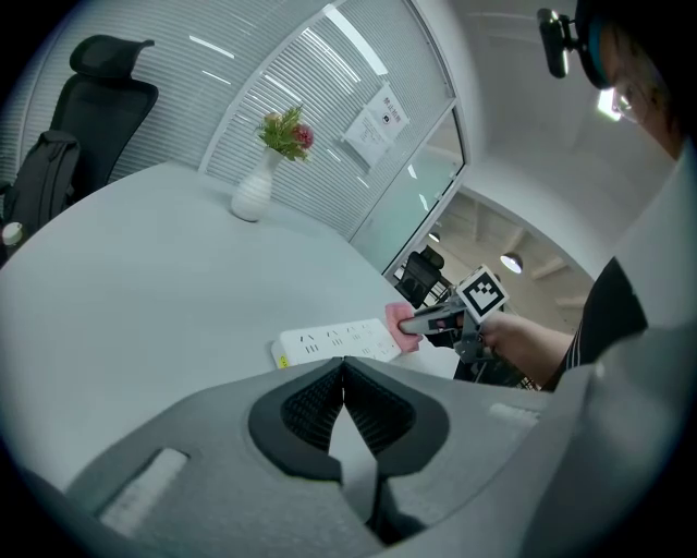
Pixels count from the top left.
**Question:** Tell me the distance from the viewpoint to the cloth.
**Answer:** The depth is 31.7 cm.

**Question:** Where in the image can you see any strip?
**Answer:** <338, 344>

